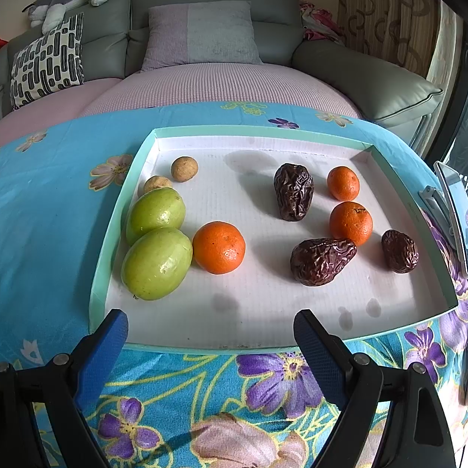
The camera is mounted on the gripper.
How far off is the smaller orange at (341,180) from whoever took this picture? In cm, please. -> 18.3 centimetres
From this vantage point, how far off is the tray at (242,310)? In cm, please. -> 14.8 centimetres
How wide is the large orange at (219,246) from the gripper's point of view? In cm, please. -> 3.4 centimetres
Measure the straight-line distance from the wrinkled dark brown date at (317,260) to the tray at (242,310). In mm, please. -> 60 millimetres
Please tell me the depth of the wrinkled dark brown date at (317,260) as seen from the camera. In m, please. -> 0.139 metres
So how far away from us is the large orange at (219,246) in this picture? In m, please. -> 0.143 metres
